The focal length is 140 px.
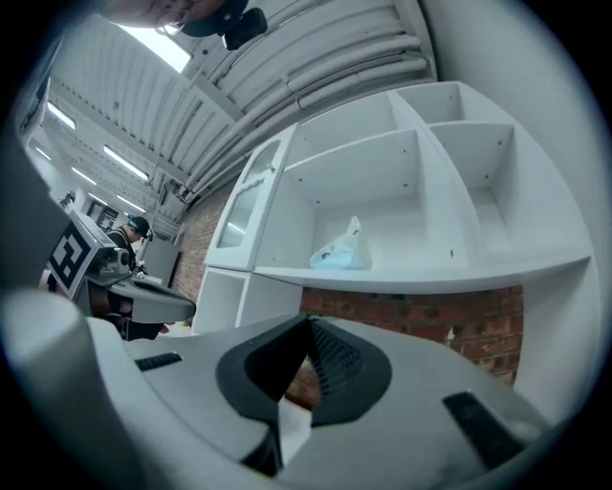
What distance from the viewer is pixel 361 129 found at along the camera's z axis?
0.488 m

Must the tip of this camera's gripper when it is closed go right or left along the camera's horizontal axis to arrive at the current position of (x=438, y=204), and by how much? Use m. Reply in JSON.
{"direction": "right", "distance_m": 0.266}

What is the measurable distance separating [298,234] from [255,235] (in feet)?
0.569

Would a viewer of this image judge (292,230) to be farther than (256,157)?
No

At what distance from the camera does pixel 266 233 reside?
0.357 m

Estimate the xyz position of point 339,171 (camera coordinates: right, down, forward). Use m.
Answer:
(0.096, -0.210, 0.390)

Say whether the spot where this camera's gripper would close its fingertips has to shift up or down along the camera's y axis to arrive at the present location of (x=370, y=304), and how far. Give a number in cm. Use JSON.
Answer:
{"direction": "down", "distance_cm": 14.5}

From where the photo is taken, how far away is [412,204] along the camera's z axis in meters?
0.400

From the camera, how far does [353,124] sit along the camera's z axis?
478 millimetres

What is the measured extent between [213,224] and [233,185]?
53.8 cm

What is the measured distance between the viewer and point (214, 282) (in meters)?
0.463

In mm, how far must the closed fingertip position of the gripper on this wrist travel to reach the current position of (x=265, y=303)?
268

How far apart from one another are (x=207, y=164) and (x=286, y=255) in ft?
6.754

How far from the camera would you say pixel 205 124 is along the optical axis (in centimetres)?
131.4

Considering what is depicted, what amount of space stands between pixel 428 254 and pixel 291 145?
56.8 centimetres

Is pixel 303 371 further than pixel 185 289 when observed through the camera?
No

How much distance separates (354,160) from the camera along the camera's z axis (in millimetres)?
345

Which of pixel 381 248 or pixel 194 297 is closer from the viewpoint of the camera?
pixel 381 248

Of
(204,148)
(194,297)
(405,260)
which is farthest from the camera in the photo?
(204,148)

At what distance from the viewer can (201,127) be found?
134.5cm

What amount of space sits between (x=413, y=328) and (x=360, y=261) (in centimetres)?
33.8

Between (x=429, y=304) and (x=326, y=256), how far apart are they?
36.6 centimetres

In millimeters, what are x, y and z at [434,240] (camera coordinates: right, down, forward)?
(292, -7, 268)

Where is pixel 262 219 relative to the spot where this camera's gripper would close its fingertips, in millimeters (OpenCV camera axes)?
(-105, -114, 245)

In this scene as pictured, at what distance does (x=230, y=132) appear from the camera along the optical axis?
1.090m

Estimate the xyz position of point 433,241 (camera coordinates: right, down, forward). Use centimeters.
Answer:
(29.8, -0.5, 27.6)

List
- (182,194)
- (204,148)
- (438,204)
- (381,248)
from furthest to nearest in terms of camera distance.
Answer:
(182,194) > (204,148) > (381,248) > (438,204)
